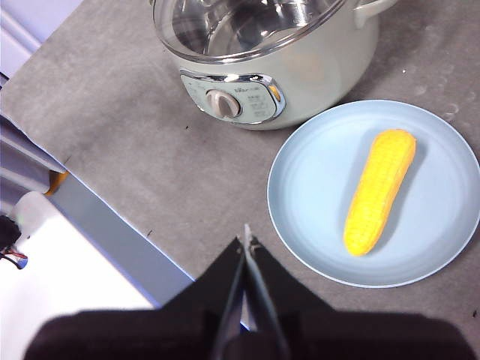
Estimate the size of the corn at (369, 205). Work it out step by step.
Physical span ≈ 13.0 cm
Edge pixels: (350, 252), (401, 129)
Apparent span = √((401 - 350)² + (252 - 129)²) = 133 px
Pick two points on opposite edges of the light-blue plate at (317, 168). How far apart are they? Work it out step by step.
Physical span ≈ 19.6 cm
Edge pixels: (373, 100), (373, 286)
Apparent span = 286 - 100 = 186 px
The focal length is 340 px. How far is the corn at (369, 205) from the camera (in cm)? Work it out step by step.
Depth = focal length · physical span / apparent span = 340 · 13.0 / 133 = 33.2 cm
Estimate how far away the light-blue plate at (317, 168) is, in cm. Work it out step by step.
Depth = focal length · physical span / apparent span = 340 · 19.6 / 186 = 35.8 cm
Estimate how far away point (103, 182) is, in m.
0.485
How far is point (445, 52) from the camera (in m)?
0.398
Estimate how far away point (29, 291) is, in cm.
44.7
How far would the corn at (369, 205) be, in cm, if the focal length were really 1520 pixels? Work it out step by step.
Depth = focal length · physical span / apparent span = 1520 · 13.0 / 133 = 148.6 cm
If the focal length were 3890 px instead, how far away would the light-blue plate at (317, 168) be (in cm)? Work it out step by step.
Depth = focal length · physical span / apparent span = 3890 · 19.6 / 186 = 409.9 cm
